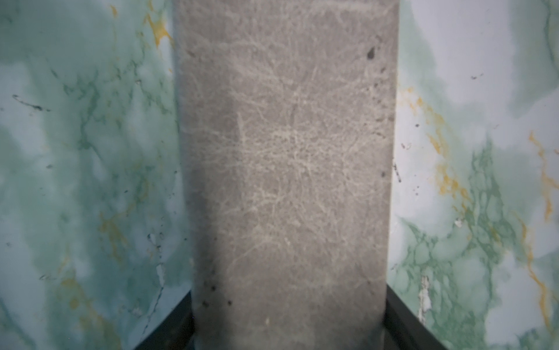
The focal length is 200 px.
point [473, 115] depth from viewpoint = 10 cm.
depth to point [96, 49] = 8 cm.
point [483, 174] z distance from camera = 10 cm.
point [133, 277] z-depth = 10 cm.
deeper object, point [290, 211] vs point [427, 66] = Point [427, 66].
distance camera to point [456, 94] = 10 cm.
